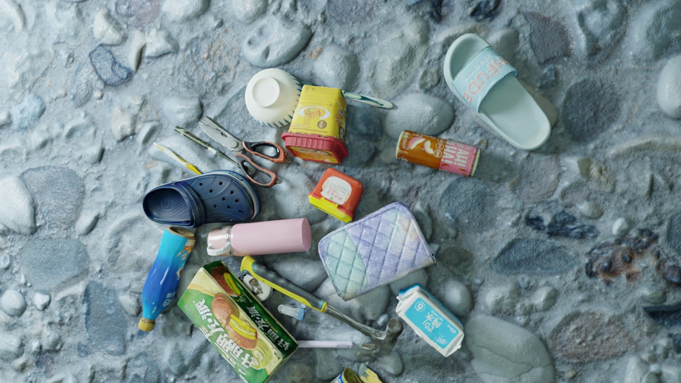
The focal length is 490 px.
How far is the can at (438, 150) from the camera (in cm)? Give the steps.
Edges: (397, 142), (478, 162)
Physical size across the view ≈ 15.3 cm
Size in the image = √((478 − 397)² + (162 − 142)²) = 83 px
Distance = focal length × physical size / size in the image = 490 × 15.3 / 83 = 90.3 cm
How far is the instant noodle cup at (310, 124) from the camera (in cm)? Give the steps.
Edges: (314, 85), (314, 161)
Physical size across the view ≈ 14.4 cm
Size in the image = 161 − 85 = 76 px
Distance = focal length × physical size / size in the image = 490 × 14.4 / 76 = 92.8 cm
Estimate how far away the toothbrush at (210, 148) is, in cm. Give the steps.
Edges: (175, 127), (238, 165)
Physical size across the view ≈ 15.3 cm
Size in the image = √((238 − 175)² + (165 − 127)²) = 74 px
Distance = focal length × physical size / size in the image = 490 × 15.3 / 74 = 101.3 cm
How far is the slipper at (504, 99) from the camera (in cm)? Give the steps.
Edges: (448, 49), (546, 140)
Physical size across the view ≈ 24.0 cm
Size in the image = √((546 − 448)² + (140 − 49)²) = 134 px
Distance = focal length × physical size / size in the image = 490 × 24.0 / 134 = 87.8 cm
